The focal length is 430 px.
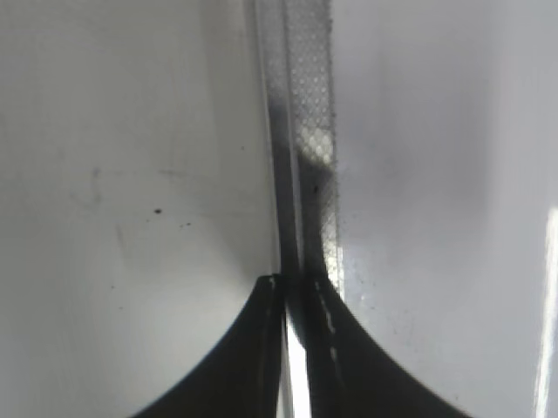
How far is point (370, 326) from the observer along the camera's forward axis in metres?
0.13

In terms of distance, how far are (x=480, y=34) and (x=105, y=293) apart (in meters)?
0.12

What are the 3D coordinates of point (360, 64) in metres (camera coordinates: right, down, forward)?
(0.021, -0.034, 0.111)

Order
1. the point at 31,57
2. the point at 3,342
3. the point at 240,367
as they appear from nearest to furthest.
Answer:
the point at 240,367 < the point at 31,57 < the point at 3,342

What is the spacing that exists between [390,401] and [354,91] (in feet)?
0.25

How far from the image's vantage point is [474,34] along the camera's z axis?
0.361 feet

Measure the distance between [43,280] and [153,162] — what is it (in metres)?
0.05

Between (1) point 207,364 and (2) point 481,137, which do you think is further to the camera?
(2) point 481,137

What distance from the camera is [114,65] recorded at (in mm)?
107

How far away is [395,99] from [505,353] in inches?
3.71

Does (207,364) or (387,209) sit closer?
(207,364)

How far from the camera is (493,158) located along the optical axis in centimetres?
12.2

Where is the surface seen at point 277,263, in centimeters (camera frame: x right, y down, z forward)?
(0.0, 2.1, 12.8)

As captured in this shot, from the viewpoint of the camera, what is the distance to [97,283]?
12.3 centimetres

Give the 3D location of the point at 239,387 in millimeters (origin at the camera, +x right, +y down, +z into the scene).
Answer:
(-6, 31, 69)

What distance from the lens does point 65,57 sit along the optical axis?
0.10m

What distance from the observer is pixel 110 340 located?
129 mm

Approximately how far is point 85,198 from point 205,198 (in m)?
0.03

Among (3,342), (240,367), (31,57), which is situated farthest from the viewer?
(3,342)

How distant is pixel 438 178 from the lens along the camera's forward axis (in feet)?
0.40

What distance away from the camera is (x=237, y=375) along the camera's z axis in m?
0.07

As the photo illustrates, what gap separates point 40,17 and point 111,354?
0.311 ft

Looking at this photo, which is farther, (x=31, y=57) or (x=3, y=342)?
(x=3, y=342)
